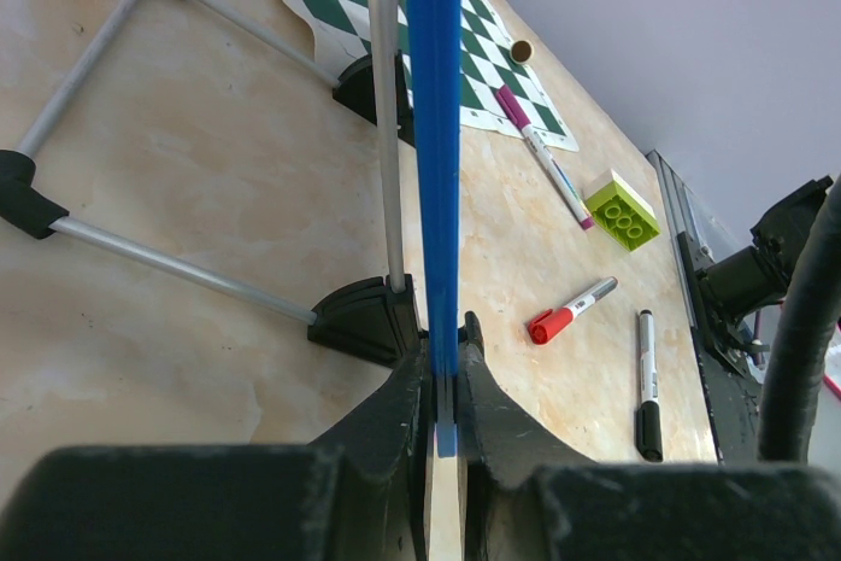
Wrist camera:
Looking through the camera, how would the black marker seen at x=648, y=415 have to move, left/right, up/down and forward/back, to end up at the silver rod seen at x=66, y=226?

9.3 inches left; 3.8 inches up; 6.9 inches back.

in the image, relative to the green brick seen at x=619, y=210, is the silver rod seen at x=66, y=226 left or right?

Left.

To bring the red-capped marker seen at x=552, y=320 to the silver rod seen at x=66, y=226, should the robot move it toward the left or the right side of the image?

Left.

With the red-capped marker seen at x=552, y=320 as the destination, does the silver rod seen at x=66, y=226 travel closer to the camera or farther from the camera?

Farther.

